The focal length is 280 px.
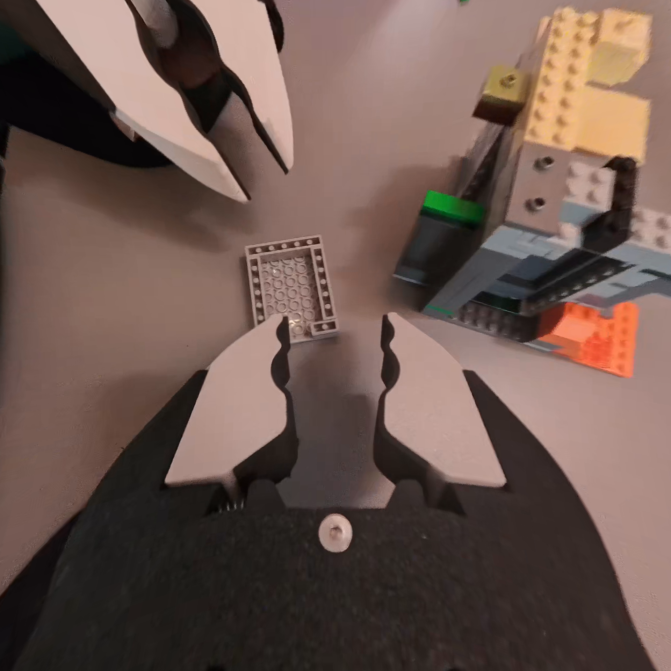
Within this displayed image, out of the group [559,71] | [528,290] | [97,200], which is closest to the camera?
[559,71]

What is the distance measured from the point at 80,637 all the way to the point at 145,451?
3.3 centimetres

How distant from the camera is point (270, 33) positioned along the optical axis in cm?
11.2

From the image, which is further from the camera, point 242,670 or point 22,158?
point 22,158

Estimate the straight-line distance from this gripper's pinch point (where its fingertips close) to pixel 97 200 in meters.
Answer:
0.20

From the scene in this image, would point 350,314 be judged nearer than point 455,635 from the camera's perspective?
No

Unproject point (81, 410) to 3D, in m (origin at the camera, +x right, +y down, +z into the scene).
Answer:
(-0.152, 0.044, 0.168)

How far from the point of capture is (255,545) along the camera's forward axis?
4.8 cm

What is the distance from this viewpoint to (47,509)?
155 mm

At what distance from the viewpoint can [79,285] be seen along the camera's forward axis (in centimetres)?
18.6

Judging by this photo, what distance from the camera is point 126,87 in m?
0.11

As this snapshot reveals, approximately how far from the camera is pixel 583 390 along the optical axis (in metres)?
0.17

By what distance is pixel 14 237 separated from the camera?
0.19 m

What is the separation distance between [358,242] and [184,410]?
0.15m

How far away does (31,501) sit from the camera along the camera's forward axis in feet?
0.51

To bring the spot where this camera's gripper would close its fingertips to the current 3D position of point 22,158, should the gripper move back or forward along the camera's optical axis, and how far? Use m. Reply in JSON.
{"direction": "forward", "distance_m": 0.065}

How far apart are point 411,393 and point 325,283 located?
107 mm

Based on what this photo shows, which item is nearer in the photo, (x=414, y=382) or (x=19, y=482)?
(x=414, y=382)

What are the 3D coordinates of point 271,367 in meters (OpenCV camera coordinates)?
(-0.021, 0.011, 0.094)

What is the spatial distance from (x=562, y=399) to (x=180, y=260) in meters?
0.26

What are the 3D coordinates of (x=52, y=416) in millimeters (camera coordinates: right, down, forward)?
(-168, 48, 167)

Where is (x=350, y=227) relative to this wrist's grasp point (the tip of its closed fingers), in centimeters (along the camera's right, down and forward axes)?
(1.0, -6.7, 5.2)

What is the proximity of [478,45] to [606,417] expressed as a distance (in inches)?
11.83

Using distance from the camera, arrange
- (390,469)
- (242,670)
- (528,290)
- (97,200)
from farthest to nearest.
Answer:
1. (97,200)
2. (528,290)
3. (390,469)
4. (242,670)

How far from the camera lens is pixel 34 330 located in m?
0.18

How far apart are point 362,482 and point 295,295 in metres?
0.12

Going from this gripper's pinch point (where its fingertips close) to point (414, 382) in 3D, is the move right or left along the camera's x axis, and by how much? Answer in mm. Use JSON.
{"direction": "right", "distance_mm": 24}
